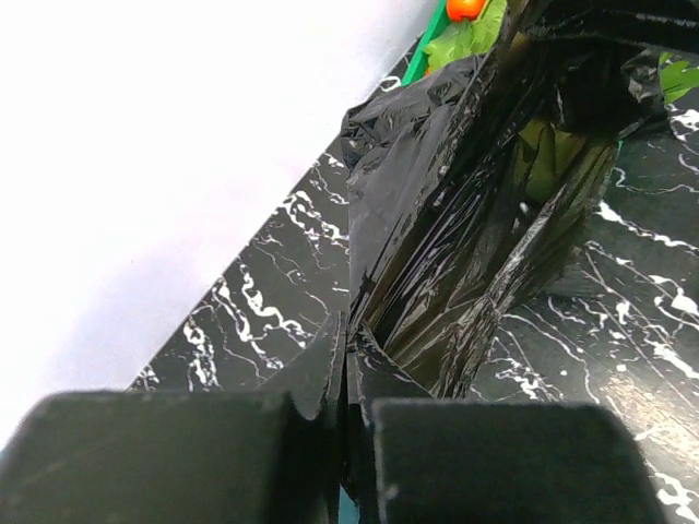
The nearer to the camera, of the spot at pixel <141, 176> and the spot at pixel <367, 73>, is the spot at pixel <141, 176>.
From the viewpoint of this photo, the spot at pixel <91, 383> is 58 centimeters away.
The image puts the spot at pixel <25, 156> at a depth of 37 centimeters.
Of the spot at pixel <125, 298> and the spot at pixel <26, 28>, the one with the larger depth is the spot at pixel <125, 298>.
